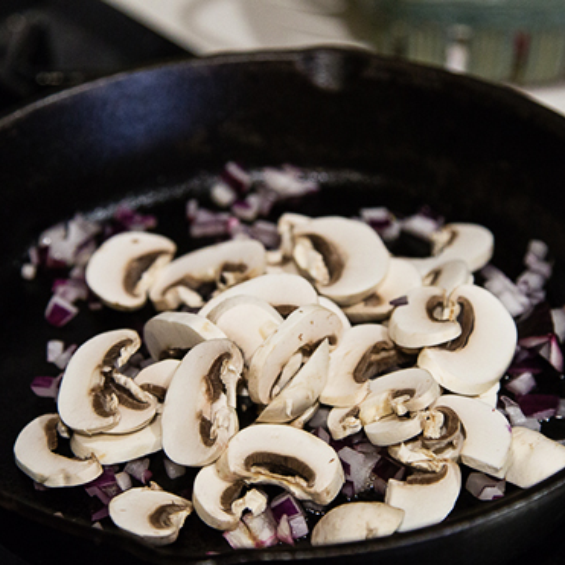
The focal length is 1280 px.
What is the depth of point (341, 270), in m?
0.424
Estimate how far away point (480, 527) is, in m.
0.313
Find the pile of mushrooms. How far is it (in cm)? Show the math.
Position in the image: (293, 378)
Endpoints: (60, 392), (507, 364)
Span in the image = √((507 - 60)² + (392 - 364)²) = 448 px
Physical span ≈ 13.3 cm
Depth = focal length · physical span / span in the image = 1280 · 13.3 / 448 = 38.0 cm
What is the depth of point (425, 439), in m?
0.360
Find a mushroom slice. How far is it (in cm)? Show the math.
Position in the image: (284, 462)
Endpoints: (227, 446), (343, 477)
Span in the image = √((343 - 227)² + (477 - 446)²) = 120 px
Physical span ≈ 3.3 cm
Depth = focal length · physical span / span in the image = 1280 · 3.3 / 120 = 35.2 cm
